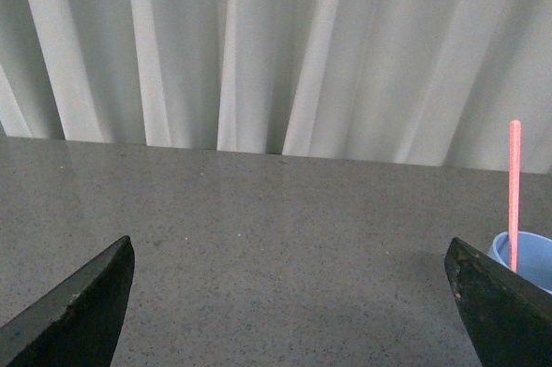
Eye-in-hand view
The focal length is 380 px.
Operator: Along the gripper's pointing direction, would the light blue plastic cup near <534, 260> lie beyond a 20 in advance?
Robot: no
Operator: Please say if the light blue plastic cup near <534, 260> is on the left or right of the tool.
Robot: right
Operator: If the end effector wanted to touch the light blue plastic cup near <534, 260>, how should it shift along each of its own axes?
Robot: right 10.7 in; down 7.5 in; forward 7.8 in
